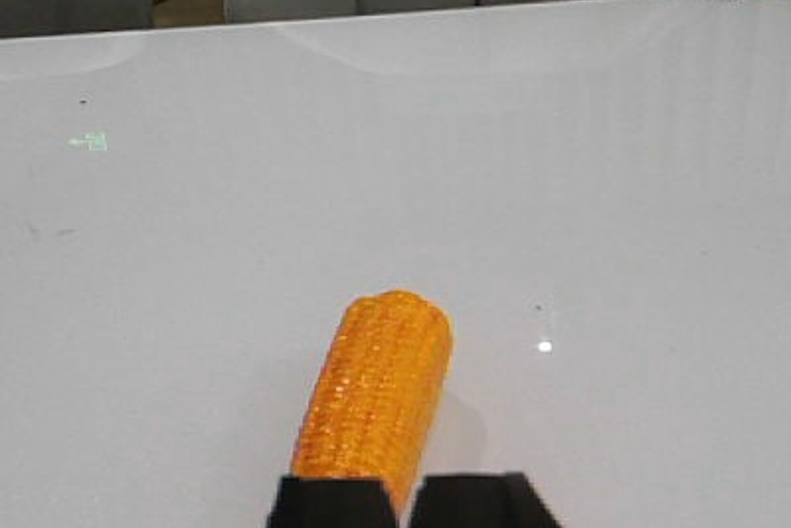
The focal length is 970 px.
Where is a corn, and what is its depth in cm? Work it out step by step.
Location: (380, 378)
Edges: (320, 375), (436, 414)
Size in the image = sqrt((436 - 320)^2 + (414 - 375)^2) = 122 px
True size ≈ 4.4 cm
Depth = focal length * true size / size in the image = 970 * 4.4 / 122 = 35.0 cm
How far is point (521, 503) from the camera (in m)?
0.110
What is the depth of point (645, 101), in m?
0.643
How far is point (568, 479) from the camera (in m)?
0.350
